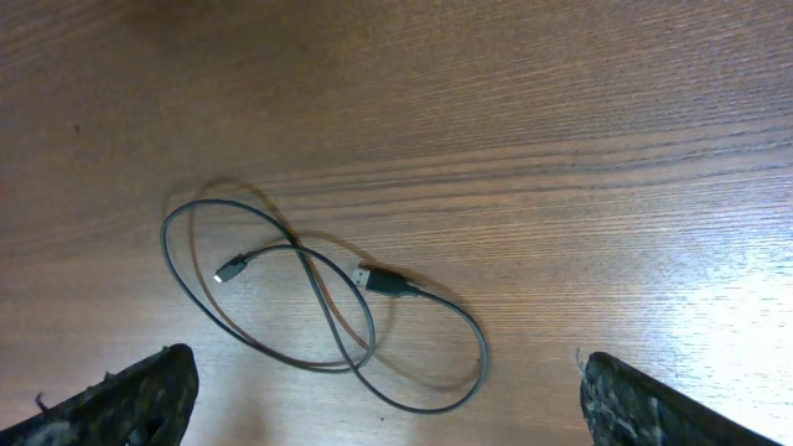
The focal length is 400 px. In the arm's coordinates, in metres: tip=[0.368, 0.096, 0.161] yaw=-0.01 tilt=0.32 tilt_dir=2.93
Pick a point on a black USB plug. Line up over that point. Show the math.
Black USB plug: pixel (378, 280)
Spot straight below the gripper: (479, 184)
Gap right in the image ≈ -0.064 m
Gap up in the image ≈ -0.075 m
Image right, in the arm's axes = (cos(yaw), sin(yaw)) = (cos(-0.01), sin(-0.01)) = (1.000, -0.010)
Image up, in the arm's axes = (-sin(yaw), cos(yaw)) = (0.010, 1.000)
Move = gap right × image right + gap up × image up = -0.064 × (1.000, -0.010) + (-0.075) × (0.010, 1.000) = (-0.065, -0.074) m
Goal = tip + move = (0.368, 0.096) + (-0.065, -0.074) = (0.303, 0.022) m
Length of the move = √((-0.065)² + (-0.074)²) = 0.098 m
Lined up before moving (within 0.02 m)? 0.098 ≥ 0.02, so no
